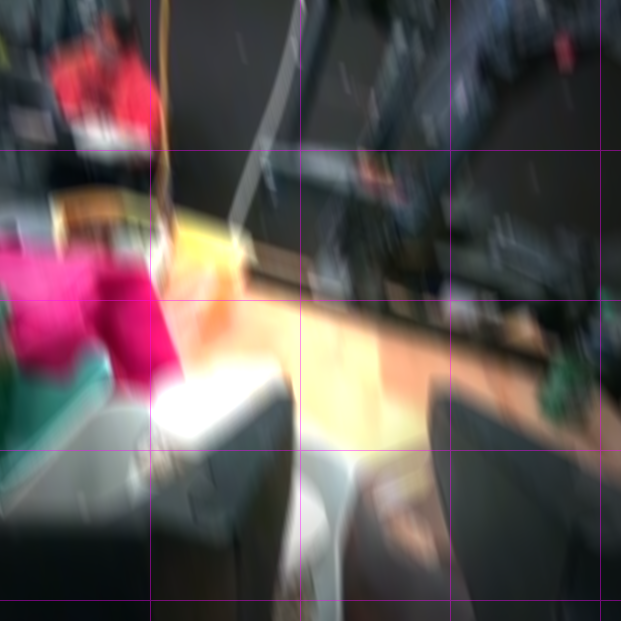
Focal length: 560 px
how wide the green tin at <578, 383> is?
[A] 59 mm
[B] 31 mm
A
